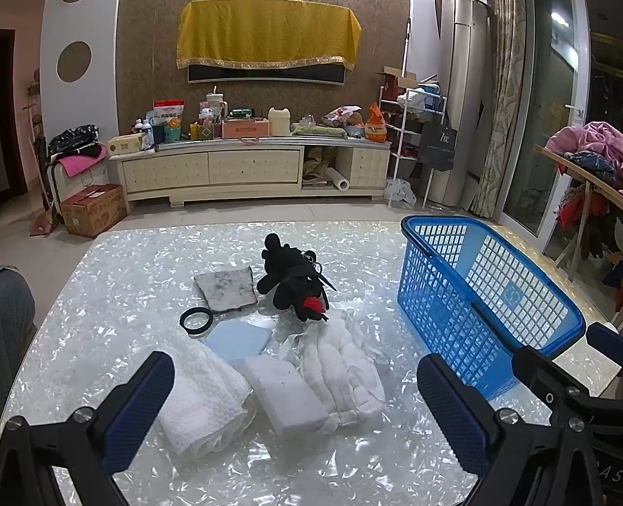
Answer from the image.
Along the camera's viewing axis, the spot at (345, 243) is 58 cm out.
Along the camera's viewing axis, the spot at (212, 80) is 152 cm out.
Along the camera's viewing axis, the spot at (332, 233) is 61 cm out.
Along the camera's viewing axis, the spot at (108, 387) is 25 cm out.
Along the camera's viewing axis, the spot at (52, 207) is 134 cm out.
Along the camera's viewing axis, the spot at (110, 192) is 134 cm out.
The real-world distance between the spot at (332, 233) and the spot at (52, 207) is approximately 195 cm.
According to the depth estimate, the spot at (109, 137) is 154 cm from the camera.
